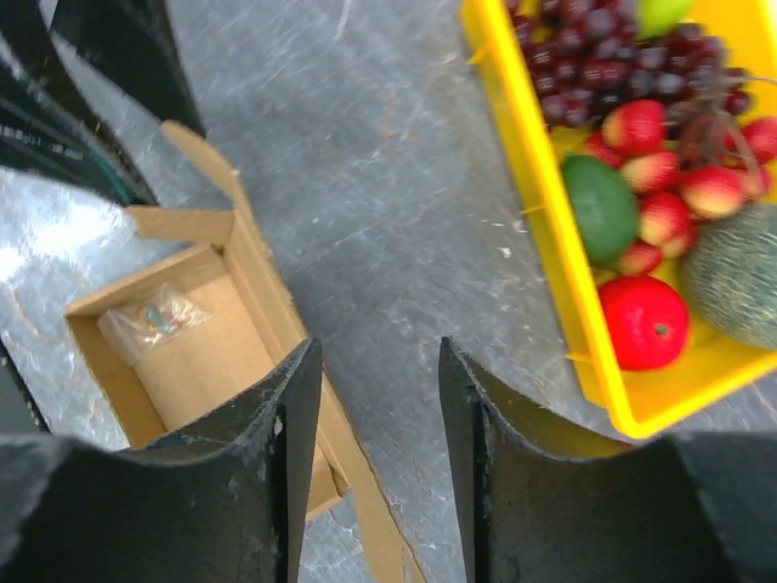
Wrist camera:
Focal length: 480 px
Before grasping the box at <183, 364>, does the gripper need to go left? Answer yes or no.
yes
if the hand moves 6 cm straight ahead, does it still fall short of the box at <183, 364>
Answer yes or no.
yes
